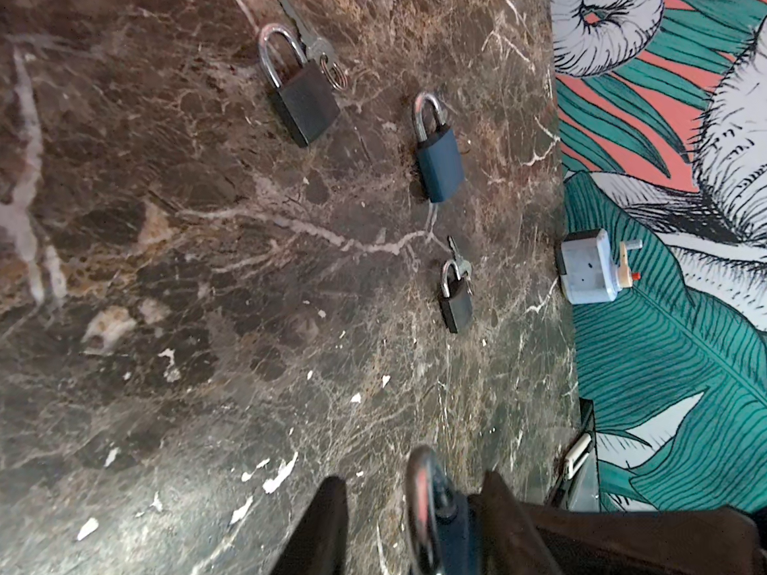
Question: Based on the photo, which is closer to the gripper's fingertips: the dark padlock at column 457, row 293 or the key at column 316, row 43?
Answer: The key

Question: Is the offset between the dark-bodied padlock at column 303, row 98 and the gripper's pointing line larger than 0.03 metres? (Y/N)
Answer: Y

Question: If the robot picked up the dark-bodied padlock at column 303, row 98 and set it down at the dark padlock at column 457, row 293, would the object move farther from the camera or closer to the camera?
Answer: Farther

